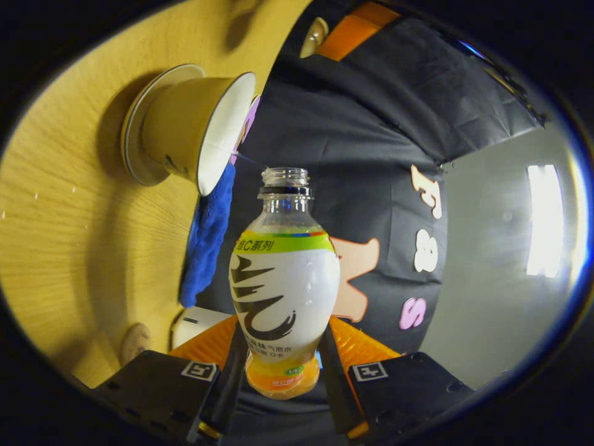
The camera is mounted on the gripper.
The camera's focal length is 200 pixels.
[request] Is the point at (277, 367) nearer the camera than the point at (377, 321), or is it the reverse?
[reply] point at (277, 367)
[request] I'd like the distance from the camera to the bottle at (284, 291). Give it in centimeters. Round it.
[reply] 8
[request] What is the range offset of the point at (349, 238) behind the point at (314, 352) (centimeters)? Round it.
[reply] 72
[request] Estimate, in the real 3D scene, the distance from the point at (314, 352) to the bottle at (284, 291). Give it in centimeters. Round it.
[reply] 6
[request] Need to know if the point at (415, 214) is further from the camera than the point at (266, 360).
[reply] yes
